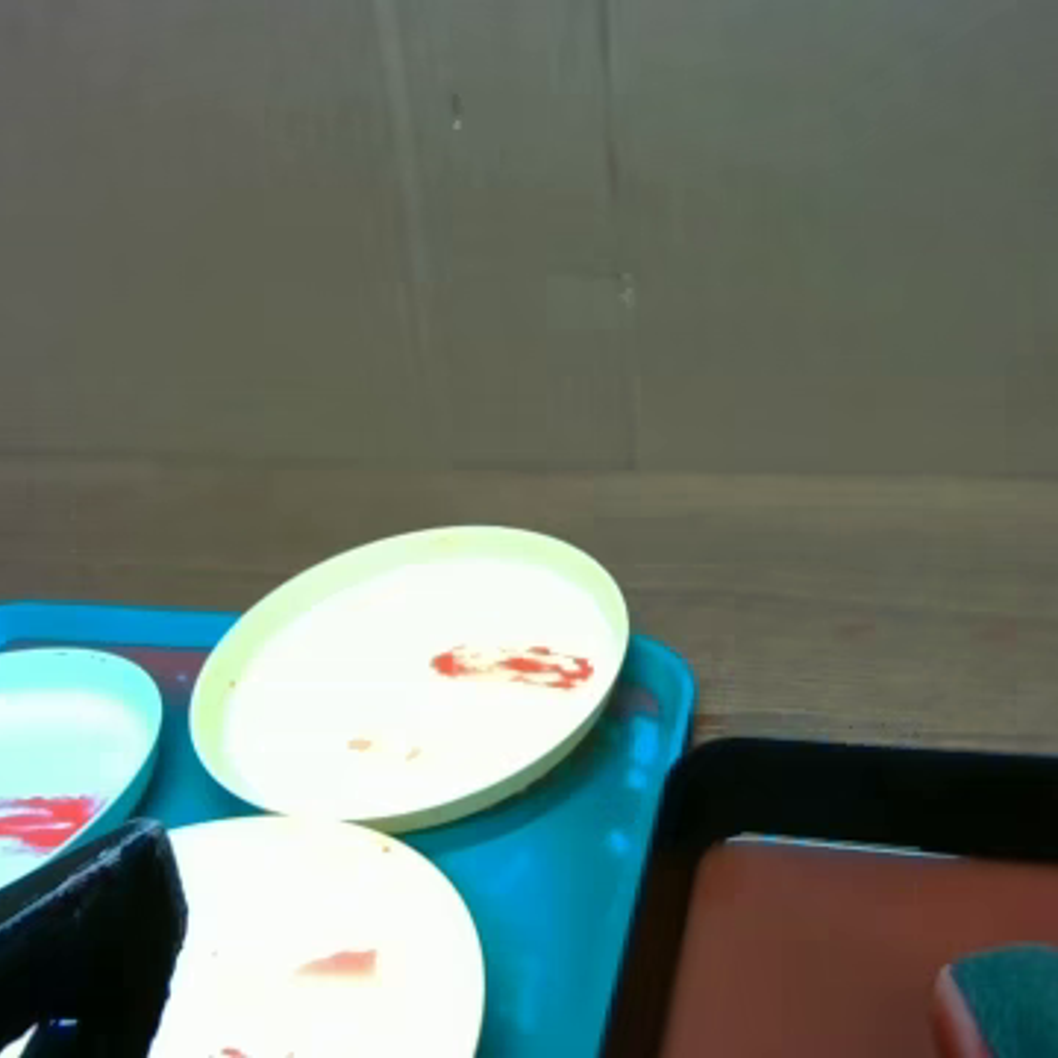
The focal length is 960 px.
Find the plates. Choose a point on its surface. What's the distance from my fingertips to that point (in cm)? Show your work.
Where the fingertips would meet: pixel (630, 875), depth ≈ 9.5 cm
Plates: pixel (407, 692), depth ≈ 41.3 cm
Forward = object depth - fingertip depth = 41.3 - 9.5 = 31.8 cm
Right of the fingertips ≈ -9.7 cm
Down from the fingertips ≈ 3.8 cm
Distance = sqrt(forward^2 + right^2 + down^2) = sqrt(31.8^2 + (-9.7)^2 + 3.8^2) = 33.5 cm
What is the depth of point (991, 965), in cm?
25.0
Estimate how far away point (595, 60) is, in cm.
55.5
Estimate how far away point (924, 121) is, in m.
0.527
